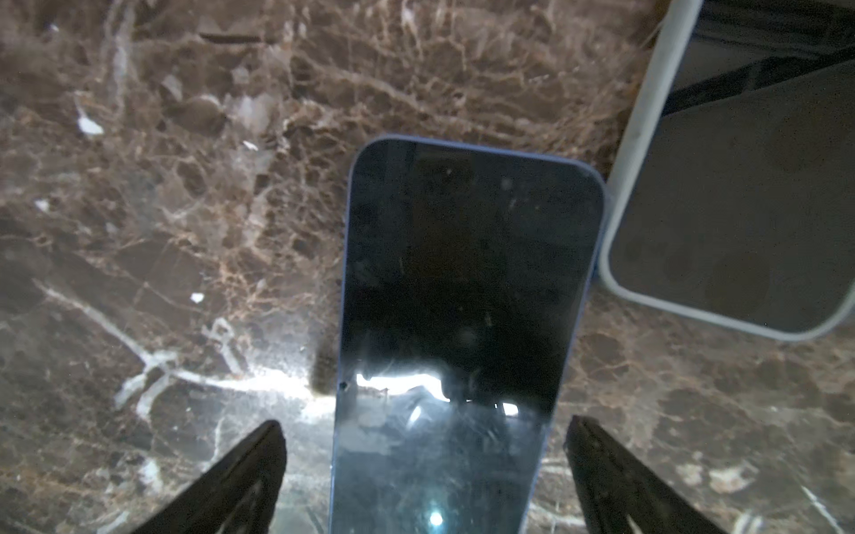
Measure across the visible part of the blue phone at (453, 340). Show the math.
Actual span ≈ 7.1 cm
Edge pixels: (340, 333), (570, 348)
Span in pixels = √((570 − 340)² + (348 − 333)²) = 230 px
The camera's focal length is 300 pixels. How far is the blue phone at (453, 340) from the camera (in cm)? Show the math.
Distance from the camera = focal length × actual span ÷ span in pixels = 300 × 7.1 ÷ 230 = 9.3 cm
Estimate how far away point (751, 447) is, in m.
0.107
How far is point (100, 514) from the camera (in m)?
0.124
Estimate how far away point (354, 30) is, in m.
0.082
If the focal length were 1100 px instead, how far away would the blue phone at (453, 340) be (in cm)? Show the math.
Distance from the camera = focal length × actual span ÷ span in pixels = 1100 × 7.1 ÷ 230 = 34.0 cm
